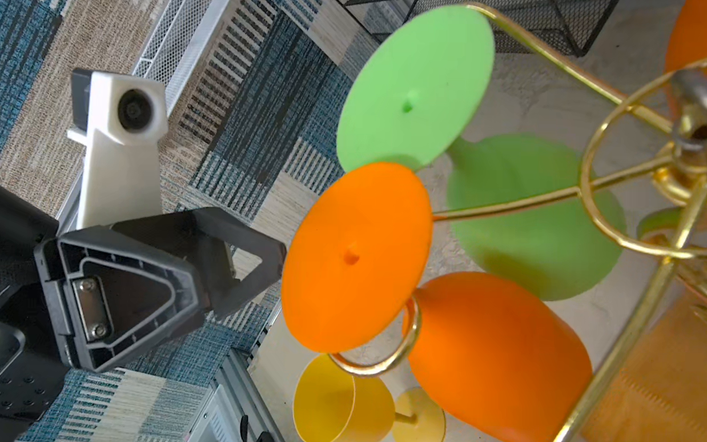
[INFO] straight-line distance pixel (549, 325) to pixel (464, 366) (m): 0.046
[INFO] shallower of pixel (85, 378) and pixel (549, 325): pixel (549, 325)
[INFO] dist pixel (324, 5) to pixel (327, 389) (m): 0.606
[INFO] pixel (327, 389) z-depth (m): 0.409
